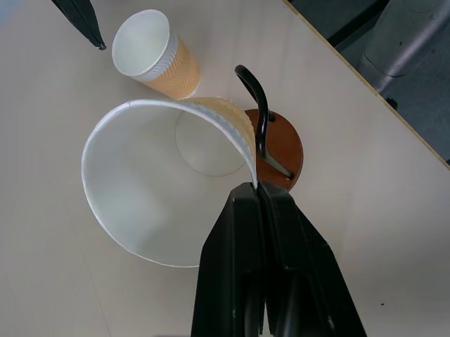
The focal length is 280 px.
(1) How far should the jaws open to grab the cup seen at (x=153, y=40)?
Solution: 0.060 m
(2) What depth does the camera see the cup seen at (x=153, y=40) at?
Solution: 0.268 m
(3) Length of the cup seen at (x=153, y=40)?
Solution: 0.098 m
